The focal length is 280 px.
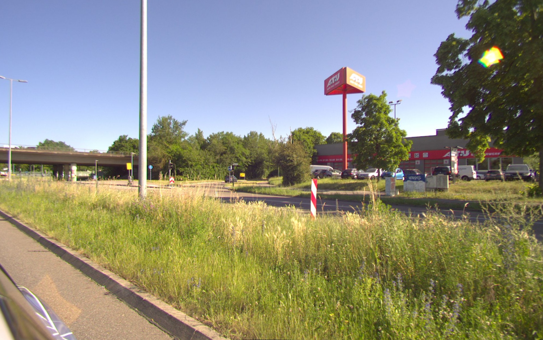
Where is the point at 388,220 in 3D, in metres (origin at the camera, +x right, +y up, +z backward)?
(4.14, -1.72, -9.66)

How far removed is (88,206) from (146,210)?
3.34 m

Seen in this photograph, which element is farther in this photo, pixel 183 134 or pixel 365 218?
pixel 183 134

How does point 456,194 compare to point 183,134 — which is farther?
point 183,134

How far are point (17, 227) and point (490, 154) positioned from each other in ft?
182

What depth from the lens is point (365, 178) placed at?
1269 inches

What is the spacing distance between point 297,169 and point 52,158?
58.6m

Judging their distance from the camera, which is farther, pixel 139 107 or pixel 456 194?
pixel 456 194

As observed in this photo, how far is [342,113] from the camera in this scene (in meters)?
37.8

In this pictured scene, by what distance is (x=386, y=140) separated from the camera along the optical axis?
86.4 feet

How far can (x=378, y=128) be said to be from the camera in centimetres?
2636

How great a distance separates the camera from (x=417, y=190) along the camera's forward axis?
911 inches

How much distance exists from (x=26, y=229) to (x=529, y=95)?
24.9m

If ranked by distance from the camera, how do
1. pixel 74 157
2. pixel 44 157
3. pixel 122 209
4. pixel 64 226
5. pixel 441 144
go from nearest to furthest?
pixel 64 226 → pixel 122 209 → pixel 441 144 → pixel 44 157 → pixel 74 157

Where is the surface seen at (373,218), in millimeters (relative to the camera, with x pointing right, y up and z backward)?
(3886, -1732, -10299)

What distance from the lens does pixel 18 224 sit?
316 inches

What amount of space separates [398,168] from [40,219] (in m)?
27.5

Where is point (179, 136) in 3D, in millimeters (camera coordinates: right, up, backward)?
(-22759, 8115, -73346)

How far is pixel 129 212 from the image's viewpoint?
753 cm

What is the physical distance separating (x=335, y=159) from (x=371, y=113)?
112ft

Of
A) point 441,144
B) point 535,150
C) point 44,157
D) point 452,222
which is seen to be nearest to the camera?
point 452,222

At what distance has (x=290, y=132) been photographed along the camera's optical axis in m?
77.6

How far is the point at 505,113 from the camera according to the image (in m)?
17.0
